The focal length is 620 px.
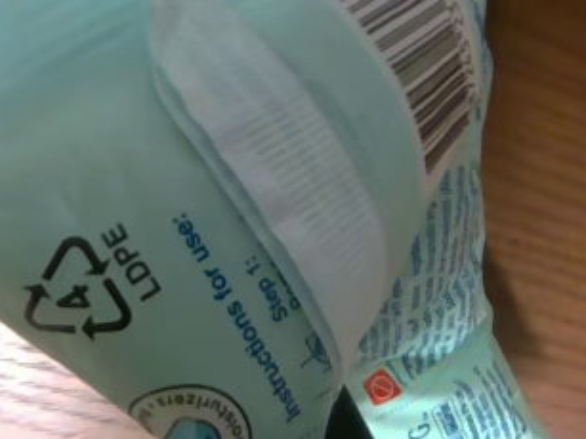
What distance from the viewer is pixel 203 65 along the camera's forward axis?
0.261ft

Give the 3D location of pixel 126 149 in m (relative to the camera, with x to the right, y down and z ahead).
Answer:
(-0.021, -0.009, 0.078)

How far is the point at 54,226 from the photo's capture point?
7.7 cm

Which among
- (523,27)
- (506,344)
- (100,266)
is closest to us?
(100,266)

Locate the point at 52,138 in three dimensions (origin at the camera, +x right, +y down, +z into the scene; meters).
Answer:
(-0.031, -0.011, 0.079)

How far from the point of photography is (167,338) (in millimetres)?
79

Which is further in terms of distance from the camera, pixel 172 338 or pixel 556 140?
pixel 556 140

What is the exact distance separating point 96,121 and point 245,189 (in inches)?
0.84

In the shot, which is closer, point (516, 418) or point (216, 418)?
point (216, 418)

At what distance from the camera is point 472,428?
5.32 inches

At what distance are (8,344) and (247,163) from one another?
66 mm

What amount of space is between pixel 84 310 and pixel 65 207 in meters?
0.013

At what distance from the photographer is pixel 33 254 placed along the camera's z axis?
3.03 inches

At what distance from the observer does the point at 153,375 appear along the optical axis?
7.9 centimetres

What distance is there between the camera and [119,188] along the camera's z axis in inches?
3.06

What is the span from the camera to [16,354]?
11.5 centimetres

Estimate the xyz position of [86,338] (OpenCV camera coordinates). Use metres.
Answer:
(-0.026, 0.015, 0.078)

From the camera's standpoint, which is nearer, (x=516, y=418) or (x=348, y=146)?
(x=348, y=146)

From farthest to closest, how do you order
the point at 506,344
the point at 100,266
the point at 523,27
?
the point at 506,344
the point at 523,27
the point at 100,266

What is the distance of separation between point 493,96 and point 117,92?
6.8 cm

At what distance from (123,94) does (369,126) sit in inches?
1.34

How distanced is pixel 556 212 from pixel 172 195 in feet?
0.274

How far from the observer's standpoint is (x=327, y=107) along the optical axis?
0.084 metres
